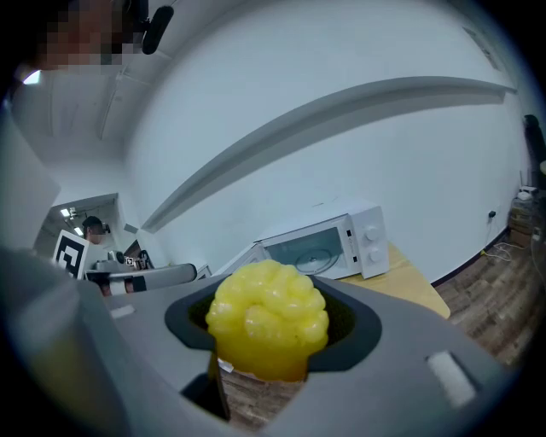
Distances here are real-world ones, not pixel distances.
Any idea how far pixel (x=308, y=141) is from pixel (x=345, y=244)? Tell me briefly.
Looks like 606 mm.
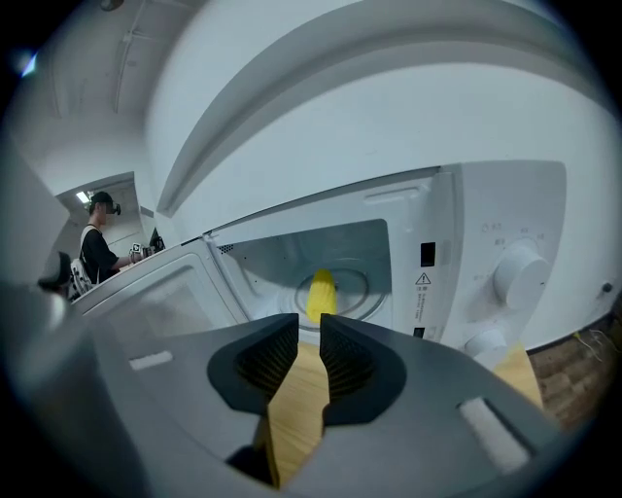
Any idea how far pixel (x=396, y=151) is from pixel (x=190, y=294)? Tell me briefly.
Looks like 598 mm.
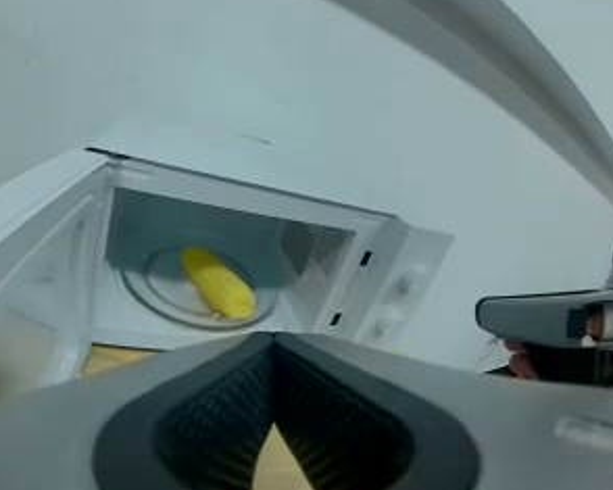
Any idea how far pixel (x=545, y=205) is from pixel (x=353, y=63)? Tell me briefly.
Looks like 1154 mm.
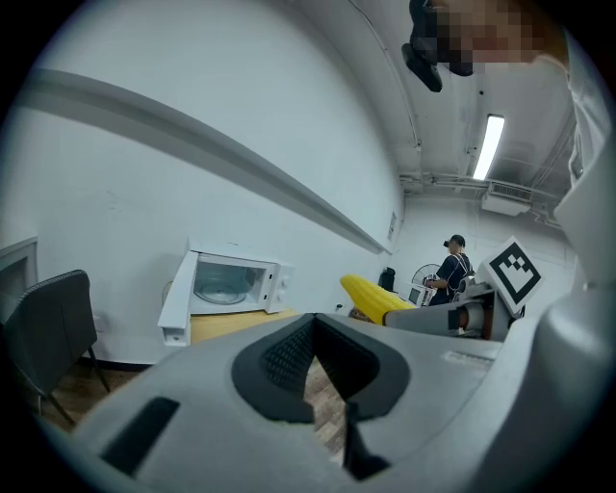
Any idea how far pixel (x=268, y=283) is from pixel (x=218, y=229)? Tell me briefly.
Looks like 442 mm.
